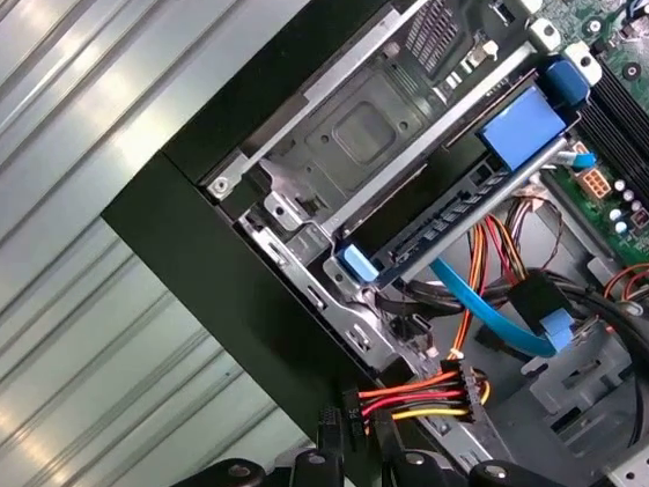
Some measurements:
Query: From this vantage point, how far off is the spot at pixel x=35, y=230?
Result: 36.4 centimeters
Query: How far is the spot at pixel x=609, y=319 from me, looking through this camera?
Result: 27.6 centimeters
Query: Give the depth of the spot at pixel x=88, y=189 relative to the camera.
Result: 35.8 centimeters
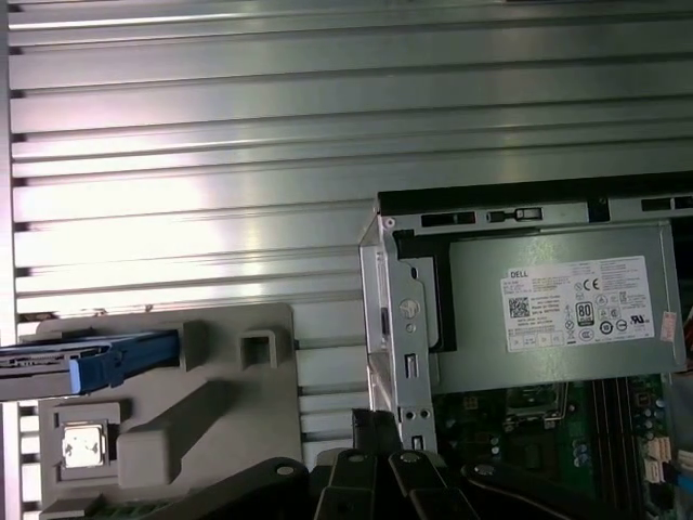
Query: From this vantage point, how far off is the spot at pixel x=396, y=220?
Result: 20.9 centimeters
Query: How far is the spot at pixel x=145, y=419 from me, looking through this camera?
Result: 35.6 centimeters
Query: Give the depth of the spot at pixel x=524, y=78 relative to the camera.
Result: 38.8 centimeters
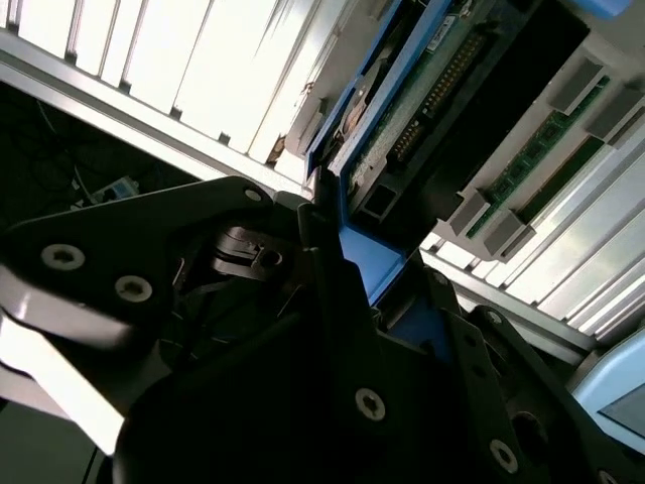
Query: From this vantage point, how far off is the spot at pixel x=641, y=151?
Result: 30.1 centimeters
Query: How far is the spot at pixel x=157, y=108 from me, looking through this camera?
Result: 29.8 centimeters
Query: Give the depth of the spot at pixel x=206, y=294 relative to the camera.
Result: 10.0 centimeters
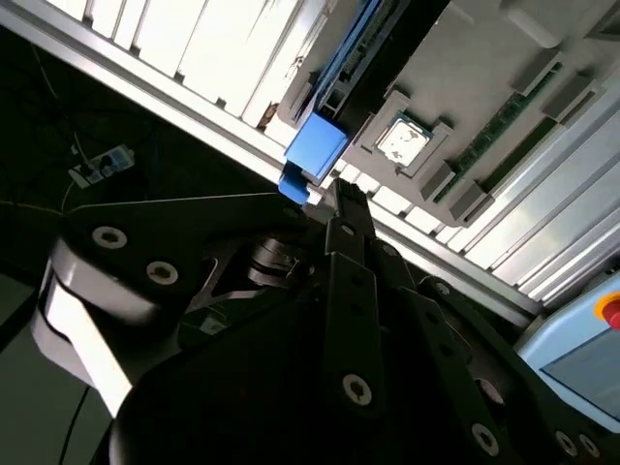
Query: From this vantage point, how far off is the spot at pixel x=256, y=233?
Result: 10.5 centimeters
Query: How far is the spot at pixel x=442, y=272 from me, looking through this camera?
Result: 40.8 centimeters
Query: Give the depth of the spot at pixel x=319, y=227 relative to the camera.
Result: 12.9 centimeters
